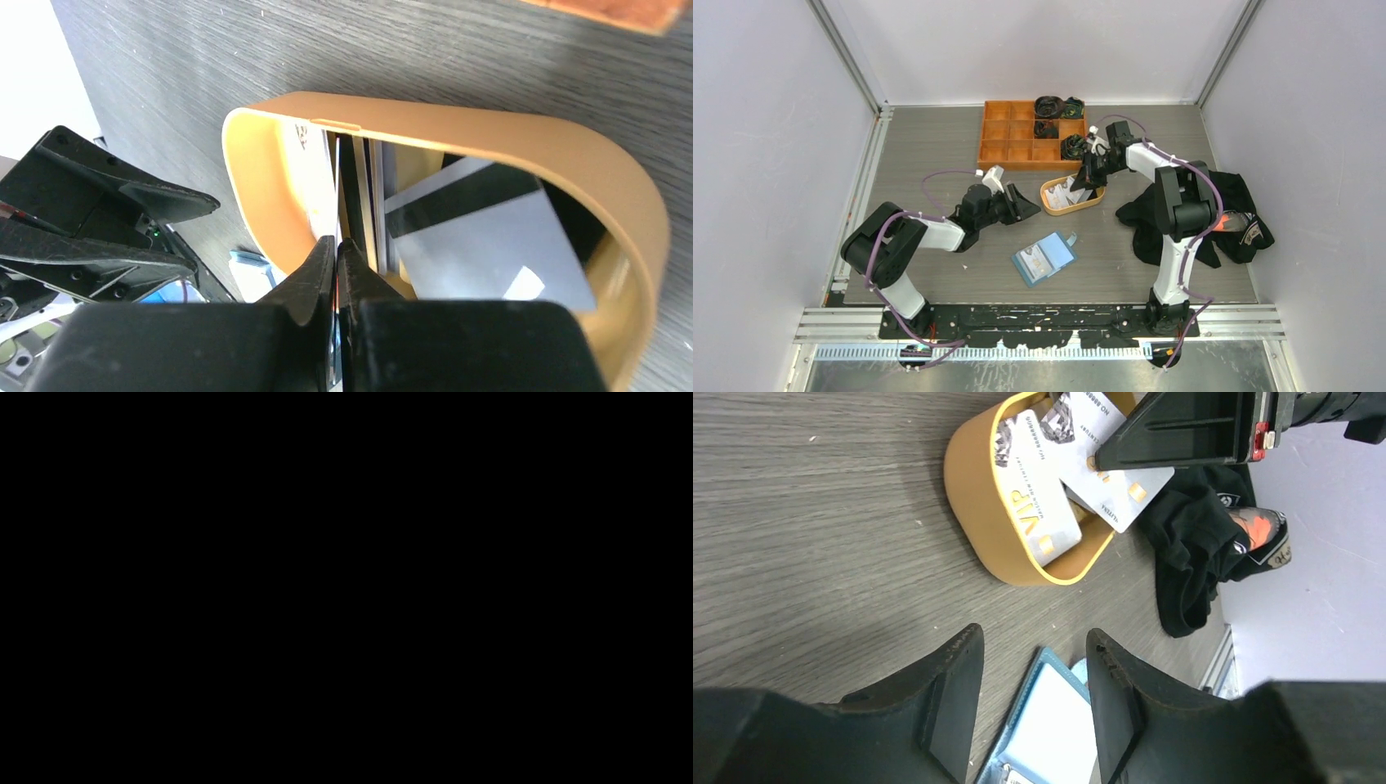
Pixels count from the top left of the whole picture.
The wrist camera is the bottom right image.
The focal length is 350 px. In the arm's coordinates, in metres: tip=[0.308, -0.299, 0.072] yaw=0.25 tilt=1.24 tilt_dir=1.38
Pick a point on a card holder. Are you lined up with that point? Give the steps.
Card holder: at (1052, 719)
Going straight down, the gripper lands at: (950, 635)
Error right in the picture ≈ 0.078 m
Error up in the picture ≈ -0.053 m
Picture right, in the arm's axes = (cos(yaw), sin(yaw)) = (cos(0.25), sin(0.25)) = (0.969, 0.247)
Picture up, in the arm's axes = (-sin(yaw), cos(yaw)) = (-0.247, 0.969)
Move = error right · picture right + error up · picture up = 0.078 · (0.969, 0.247) + (-0.053) · (-0.247, 0.969) = (0.089, -0.032) m
New position = tip + move = (0.308, -0.299) + (0.089, -0.032) = (0.397, -0.331) m
Length of the move = √(0.089² + (-0.032)²) = 0.095 m
Lined up (within 0.02 m)? 0.095 ≥ 0.02, so no
